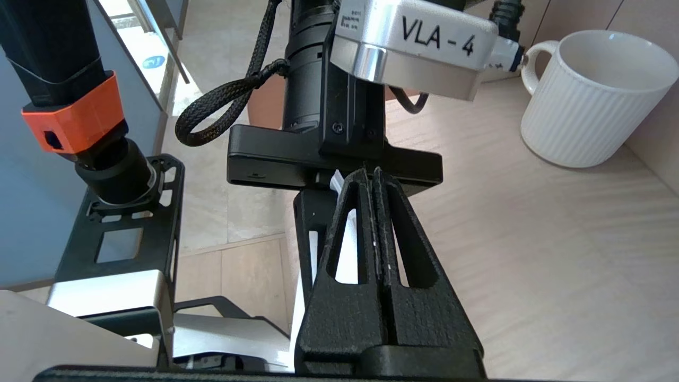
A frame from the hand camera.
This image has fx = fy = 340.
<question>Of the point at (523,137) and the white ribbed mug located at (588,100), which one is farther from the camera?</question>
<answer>point at (523,137)</answer>
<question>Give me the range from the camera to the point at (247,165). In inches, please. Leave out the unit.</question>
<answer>5.7</answer>
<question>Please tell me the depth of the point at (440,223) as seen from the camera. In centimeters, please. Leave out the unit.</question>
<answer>31.2</answer>
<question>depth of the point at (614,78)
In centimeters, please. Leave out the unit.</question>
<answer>32.5</answer>
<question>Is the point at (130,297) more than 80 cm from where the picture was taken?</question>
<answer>no</answer>
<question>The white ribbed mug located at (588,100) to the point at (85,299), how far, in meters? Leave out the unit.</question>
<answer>0.602</answer>
